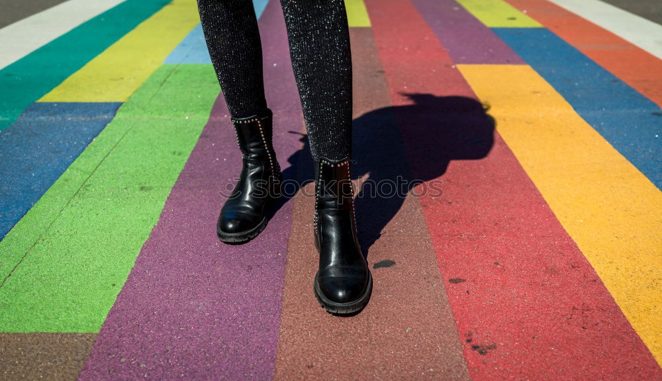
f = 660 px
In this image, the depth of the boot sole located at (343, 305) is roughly 1.19 meters.
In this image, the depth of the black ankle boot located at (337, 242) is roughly 1.25 meters.
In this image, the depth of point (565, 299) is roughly 1.23 meters.
